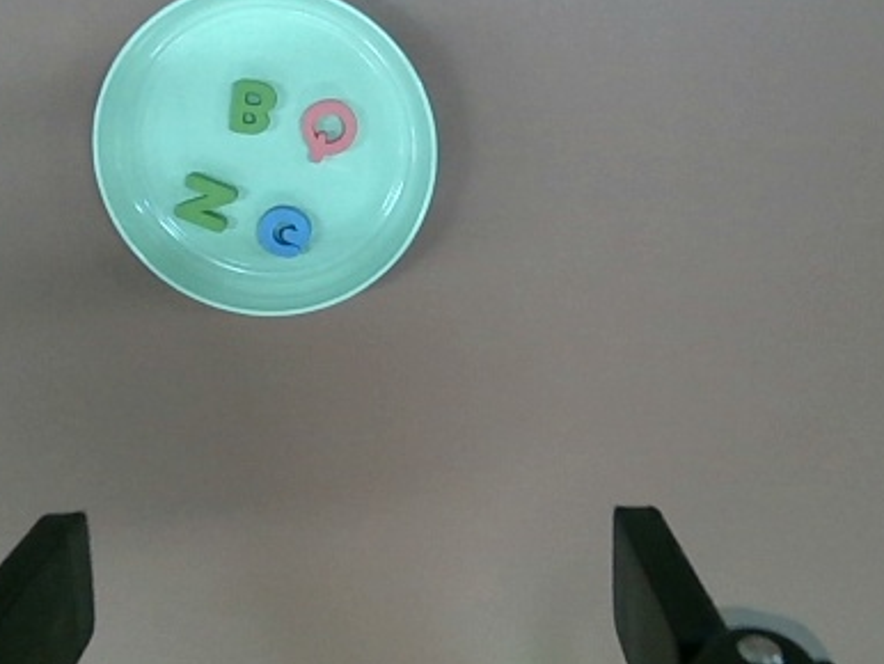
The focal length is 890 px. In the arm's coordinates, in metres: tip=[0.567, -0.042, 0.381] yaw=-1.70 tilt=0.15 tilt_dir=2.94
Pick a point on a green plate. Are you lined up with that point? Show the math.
Green plate: at (264, 129)
Going straight down, the gripper lands at: (392, 139)
Error right in the image: about -0.075 m
Error up in the image: about 0.006 m
Image right, in the arm's axes = (cos(yaw), sin(yaw)) = (cos(-1.70), sin(-1.70)) = (-0.129, -0.992)
Image up, in the arm's axes = (-sin(yaw), cos(yaw)) = (0.992, -0.129)
Move = error right * image right + error up * image up = -0.075 * (-0.129, -0.992) + 0.006 * (0.992, -0.129) = (0.016, 0.074) m
New position = tip + move = (0.567, -0.042) + (0.016, 0.074) = (0.583, 0.032) m
Distance to move = sqrt(0.016^2 + 0.074^2) = 0.076 m
Lined up (within 0.02 m)? 0.076 >= 0.02, so no
